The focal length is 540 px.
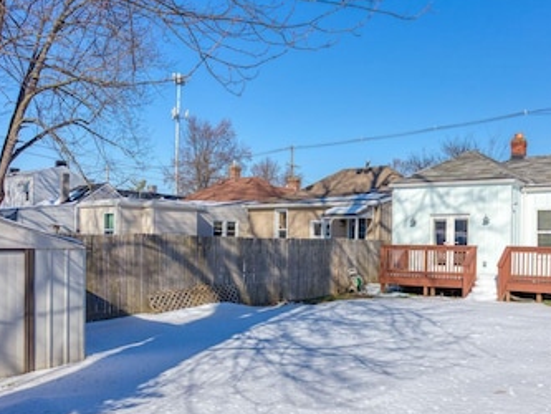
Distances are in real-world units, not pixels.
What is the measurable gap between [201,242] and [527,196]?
10785 mm

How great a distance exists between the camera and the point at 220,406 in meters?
4.97

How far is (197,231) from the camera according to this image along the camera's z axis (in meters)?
23.0

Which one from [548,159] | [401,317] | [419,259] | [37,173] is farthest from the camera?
[37,173]

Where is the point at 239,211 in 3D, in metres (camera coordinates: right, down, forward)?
(-1.53, 0.24, 24.59)

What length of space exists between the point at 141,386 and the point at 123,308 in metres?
5.87

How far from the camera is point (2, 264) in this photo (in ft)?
21.8

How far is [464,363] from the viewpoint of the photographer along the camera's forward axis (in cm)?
643

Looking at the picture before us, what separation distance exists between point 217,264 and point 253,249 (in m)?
1.33

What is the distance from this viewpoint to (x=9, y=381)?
631cm

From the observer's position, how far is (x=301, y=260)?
16.0m

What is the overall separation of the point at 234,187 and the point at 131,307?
17.1 m

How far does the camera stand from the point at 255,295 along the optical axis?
1463cm

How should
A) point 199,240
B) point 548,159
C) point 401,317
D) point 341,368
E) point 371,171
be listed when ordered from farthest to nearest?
point 371,171 → point 548,159 → point 199,240 → point 401,317 → point 341,368

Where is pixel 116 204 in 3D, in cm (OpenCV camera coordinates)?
(-590, -2, 2143)

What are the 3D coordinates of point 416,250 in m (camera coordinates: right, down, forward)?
(4.29, 1.34, 15.79)

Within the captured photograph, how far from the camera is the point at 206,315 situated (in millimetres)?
11532

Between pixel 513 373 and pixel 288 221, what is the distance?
17.6 m

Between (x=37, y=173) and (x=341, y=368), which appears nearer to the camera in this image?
(x=341, y=368)

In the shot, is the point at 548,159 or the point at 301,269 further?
the point at 548,159

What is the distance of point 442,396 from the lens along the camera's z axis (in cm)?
507

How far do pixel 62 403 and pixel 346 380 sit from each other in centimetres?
285

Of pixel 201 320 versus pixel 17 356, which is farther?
pixel 201 320
